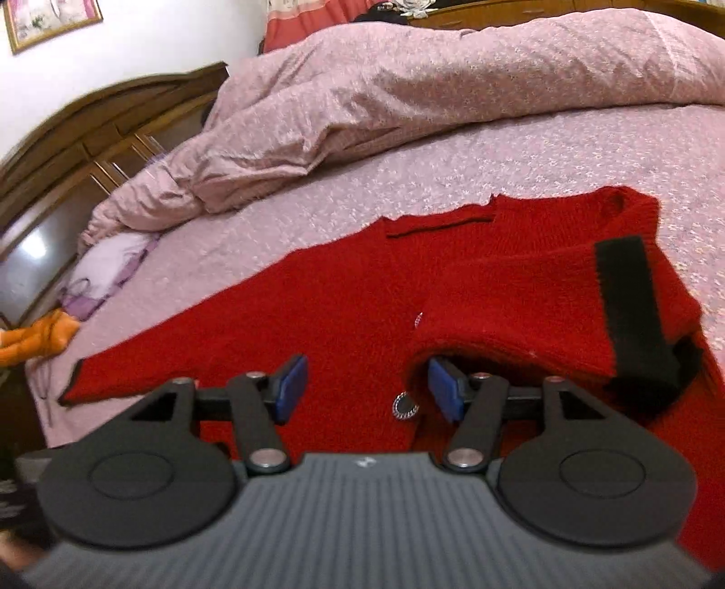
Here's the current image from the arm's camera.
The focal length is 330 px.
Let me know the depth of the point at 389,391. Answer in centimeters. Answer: 22.2 cm
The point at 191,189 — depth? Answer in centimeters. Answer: 73.2 cm
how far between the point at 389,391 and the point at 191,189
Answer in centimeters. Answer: 74.2 cm
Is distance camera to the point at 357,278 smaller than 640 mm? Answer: Yes
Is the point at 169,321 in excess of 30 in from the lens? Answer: No
